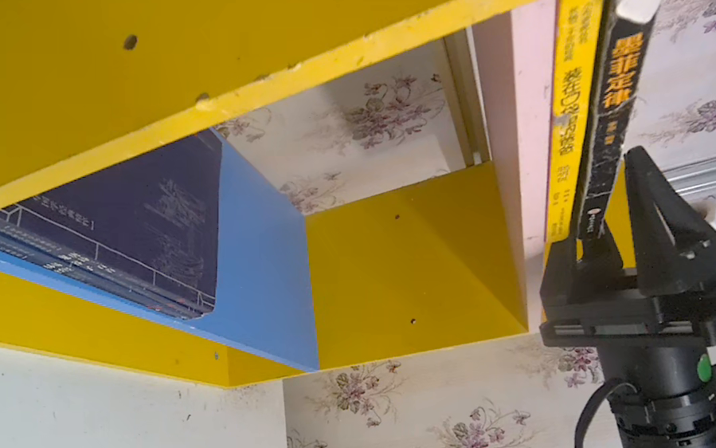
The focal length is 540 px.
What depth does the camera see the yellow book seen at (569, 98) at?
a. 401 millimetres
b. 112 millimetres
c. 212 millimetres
c. 212 millimetres
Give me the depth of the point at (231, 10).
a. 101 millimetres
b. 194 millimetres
b. 194 millimetres
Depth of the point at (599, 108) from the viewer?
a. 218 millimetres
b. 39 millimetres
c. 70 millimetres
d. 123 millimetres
a. 218 millimetres
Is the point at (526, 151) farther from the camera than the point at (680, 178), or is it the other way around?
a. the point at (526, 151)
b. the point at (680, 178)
b. the point at (680, 178)
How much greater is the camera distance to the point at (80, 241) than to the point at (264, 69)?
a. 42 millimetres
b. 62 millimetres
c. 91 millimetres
c. 91 millimetres
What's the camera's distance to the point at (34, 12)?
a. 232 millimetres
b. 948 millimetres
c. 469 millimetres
a. 232 millimetres
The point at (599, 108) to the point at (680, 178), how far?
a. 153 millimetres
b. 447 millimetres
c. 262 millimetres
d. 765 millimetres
d. 765 millimetres
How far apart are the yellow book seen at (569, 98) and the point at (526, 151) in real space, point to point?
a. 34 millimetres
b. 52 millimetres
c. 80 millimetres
a. 34 millimetres
